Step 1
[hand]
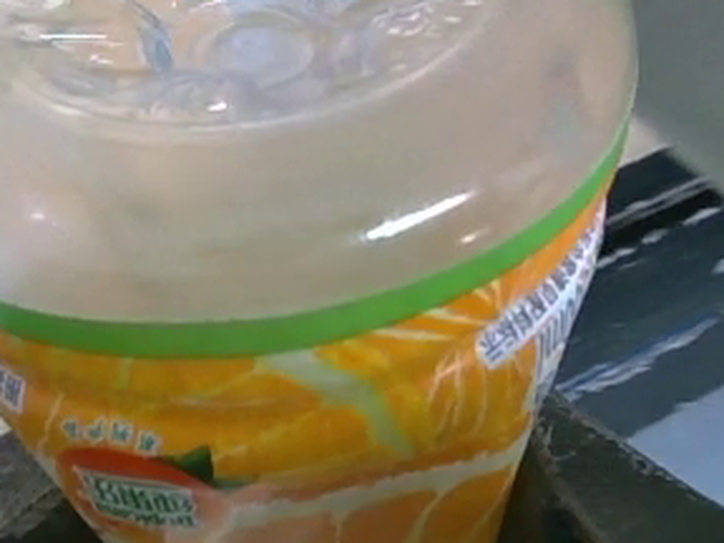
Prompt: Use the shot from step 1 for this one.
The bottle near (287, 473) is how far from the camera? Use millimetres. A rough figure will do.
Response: approx. 73mm

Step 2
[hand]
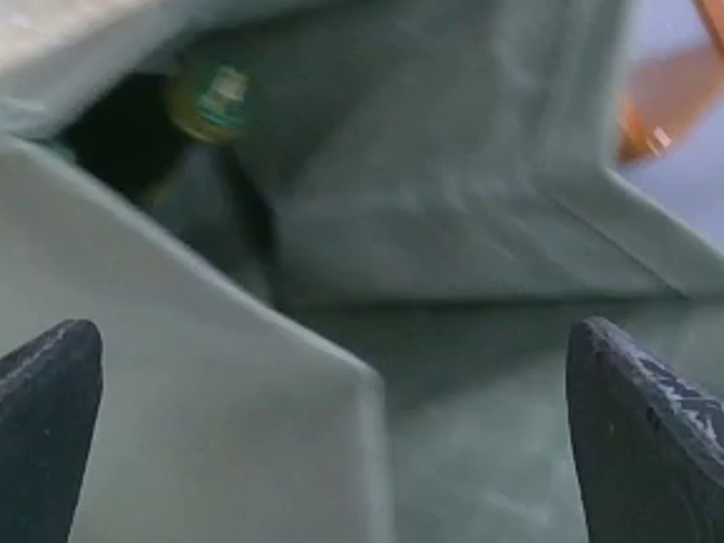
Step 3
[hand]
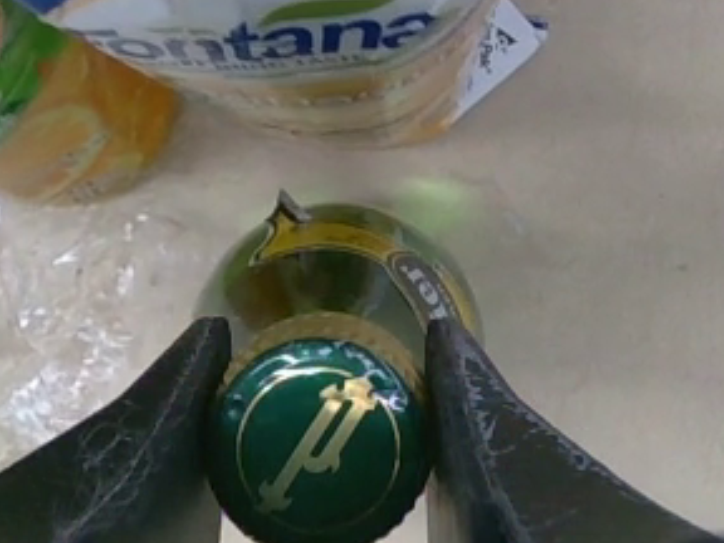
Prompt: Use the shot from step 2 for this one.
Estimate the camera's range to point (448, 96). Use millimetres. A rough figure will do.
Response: approx. 374mm

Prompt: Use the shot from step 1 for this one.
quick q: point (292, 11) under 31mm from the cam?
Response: no

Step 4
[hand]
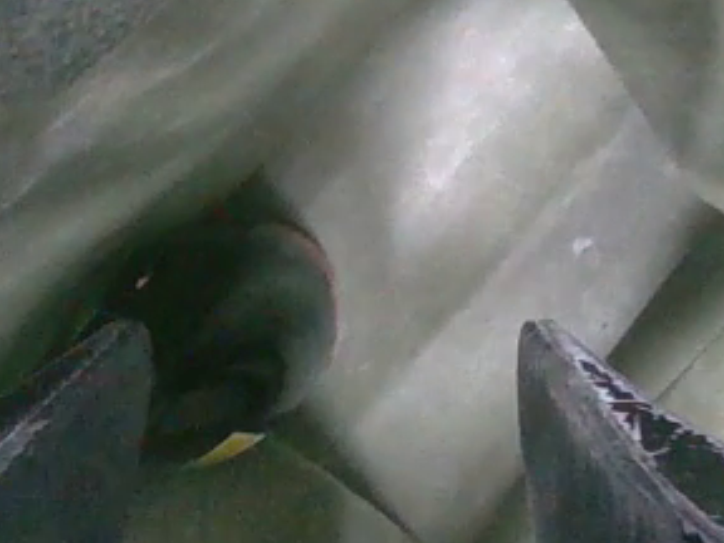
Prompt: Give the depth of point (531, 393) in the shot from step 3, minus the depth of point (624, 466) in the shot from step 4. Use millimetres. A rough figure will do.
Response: 214mm

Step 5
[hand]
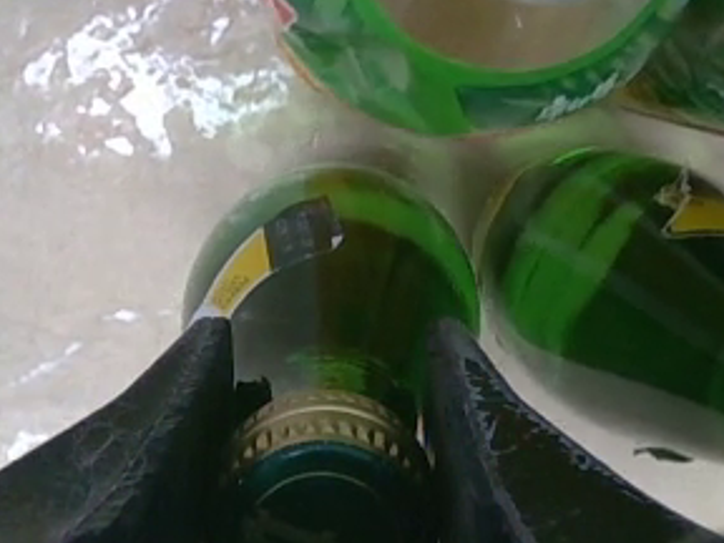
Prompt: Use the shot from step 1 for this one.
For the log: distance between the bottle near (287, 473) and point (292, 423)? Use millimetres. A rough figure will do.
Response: approx. 6mm

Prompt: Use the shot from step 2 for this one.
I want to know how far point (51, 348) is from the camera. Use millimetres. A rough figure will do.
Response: approx. 130mm

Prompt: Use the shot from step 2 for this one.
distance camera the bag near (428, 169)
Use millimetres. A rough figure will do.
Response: approx. 380mm

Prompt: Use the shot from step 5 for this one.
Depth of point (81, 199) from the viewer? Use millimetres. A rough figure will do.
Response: approx. 301mm

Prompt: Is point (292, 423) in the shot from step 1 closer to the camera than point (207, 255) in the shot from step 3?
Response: yes

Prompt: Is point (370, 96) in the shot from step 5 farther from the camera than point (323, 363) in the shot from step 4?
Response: no

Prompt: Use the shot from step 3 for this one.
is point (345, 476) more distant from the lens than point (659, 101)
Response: no

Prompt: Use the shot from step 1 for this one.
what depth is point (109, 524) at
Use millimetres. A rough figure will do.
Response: approx. 84mm

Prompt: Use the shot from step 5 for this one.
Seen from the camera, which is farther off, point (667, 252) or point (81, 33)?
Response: point (81, 33)

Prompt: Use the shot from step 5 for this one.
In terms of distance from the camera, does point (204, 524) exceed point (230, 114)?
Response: no

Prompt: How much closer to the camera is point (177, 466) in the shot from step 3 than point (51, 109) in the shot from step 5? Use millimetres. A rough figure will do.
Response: 204mm

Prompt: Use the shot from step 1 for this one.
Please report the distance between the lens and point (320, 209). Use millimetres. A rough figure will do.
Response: approx. 63mm

